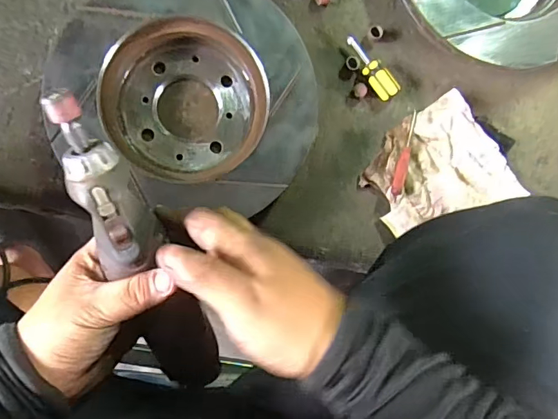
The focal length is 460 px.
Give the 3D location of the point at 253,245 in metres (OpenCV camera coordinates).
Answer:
(-0.014, 0.020, 0.254)

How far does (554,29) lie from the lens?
0.494m

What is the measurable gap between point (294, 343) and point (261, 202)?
23.1 cm

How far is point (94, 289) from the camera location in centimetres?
26.2

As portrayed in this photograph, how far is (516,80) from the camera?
524mm

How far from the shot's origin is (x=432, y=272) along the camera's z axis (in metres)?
0.350

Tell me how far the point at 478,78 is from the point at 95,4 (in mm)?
412

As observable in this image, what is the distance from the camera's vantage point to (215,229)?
25.9 centimetres

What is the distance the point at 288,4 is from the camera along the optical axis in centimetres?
50.2

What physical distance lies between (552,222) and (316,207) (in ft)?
0.772

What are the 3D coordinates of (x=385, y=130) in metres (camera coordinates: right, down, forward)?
(0.118, -0.087, 0.509)

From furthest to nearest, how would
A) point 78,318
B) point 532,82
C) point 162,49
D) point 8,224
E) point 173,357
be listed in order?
1. point 8,224
2. point 532,82
3. point 162,49
4. point 173,357
5. point 78,318

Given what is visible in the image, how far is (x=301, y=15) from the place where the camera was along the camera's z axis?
504 millimetres

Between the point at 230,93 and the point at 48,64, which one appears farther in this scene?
the point at 230,93

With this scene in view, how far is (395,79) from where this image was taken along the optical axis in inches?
19.66

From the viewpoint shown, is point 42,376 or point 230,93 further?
point 230,93

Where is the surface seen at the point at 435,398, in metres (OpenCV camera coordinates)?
(0.079, 0.095, 0.233)

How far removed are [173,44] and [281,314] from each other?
1.156 feet

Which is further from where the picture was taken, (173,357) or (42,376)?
(173,357)

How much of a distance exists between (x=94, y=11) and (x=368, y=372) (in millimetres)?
404

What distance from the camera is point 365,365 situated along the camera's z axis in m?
0.232

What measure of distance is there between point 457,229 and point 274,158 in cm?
18.1

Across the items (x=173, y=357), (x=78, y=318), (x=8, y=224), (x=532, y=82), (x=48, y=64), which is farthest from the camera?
(x=8, y=224)
